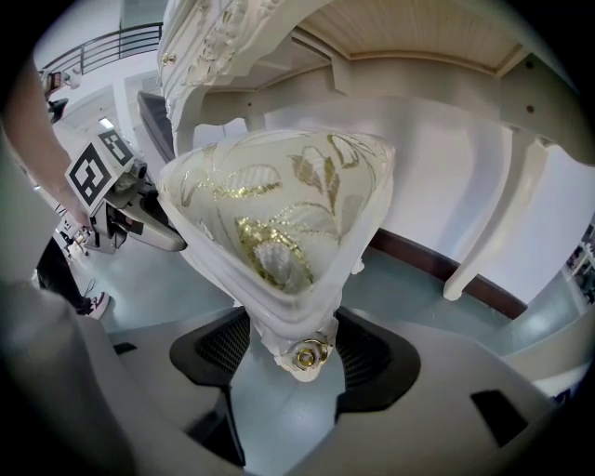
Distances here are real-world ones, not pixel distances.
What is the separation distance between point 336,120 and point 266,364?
78.4 centimetres

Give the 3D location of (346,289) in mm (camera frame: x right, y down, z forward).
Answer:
(171, 169, 430)

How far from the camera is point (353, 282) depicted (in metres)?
0.447

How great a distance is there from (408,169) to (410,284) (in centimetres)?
38.1

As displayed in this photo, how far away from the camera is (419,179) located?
31.4 centimetres

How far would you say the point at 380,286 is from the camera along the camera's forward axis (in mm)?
416

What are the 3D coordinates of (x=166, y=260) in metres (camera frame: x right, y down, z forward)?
(-0.723, 0.127, 0.628)

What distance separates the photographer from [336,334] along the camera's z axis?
7.3 cm

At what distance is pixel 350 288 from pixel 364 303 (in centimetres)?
6.8

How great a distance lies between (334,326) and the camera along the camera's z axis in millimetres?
73

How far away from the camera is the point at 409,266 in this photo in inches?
17.66

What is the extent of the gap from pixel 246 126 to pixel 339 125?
40.6cm

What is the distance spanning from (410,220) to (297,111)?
0.580 m

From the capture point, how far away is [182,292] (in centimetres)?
48.5

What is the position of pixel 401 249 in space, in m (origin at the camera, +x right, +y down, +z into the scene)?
(0.406, 0.042, 0.456)

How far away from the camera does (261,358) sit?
314mm

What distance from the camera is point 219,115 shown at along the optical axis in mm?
386

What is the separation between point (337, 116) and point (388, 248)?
51.8 cm
